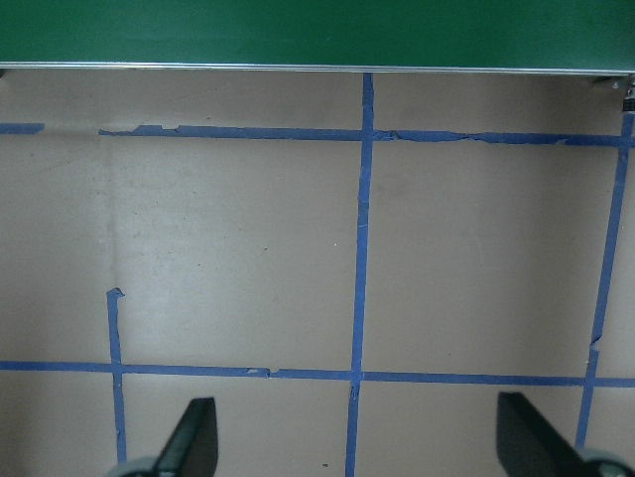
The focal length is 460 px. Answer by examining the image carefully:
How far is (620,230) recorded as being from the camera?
44.4 centimetres

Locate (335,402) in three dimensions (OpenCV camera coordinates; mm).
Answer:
(15, 173, 482)

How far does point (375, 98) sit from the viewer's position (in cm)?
42.5

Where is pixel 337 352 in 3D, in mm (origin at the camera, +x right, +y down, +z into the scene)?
(17, 117, 471)

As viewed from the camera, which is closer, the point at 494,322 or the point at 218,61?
the point at 218,61

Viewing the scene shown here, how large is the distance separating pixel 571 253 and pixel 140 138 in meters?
0.431

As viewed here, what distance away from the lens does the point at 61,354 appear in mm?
477

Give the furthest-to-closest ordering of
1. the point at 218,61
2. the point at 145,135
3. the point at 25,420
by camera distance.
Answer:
the point at 25,420 → the point at 145,135 → the point at 218,61

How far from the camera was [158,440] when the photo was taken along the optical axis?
19.42 inches

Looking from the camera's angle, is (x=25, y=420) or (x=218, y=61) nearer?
(x=218, y=61)

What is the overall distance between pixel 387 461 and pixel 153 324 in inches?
11.32

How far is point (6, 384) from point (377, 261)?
0.412m

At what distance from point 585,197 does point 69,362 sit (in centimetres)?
54.4

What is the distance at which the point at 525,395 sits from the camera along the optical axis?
0.477 meters

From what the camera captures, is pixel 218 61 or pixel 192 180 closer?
pixel 218 61

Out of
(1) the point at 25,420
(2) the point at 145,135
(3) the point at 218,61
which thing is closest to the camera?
(3) the point at 218,61

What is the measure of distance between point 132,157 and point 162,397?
24.9 cm

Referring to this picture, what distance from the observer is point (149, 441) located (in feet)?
1.620

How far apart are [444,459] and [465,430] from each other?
0.040m

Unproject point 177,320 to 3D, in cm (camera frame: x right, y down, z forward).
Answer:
(-14.7, 8.4, 46.8)

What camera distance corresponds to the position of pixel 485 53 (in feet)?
1.134

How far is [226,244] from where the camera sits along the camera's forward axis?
1.484 ft

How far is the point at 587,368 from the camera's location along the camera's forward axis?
470 millimetres
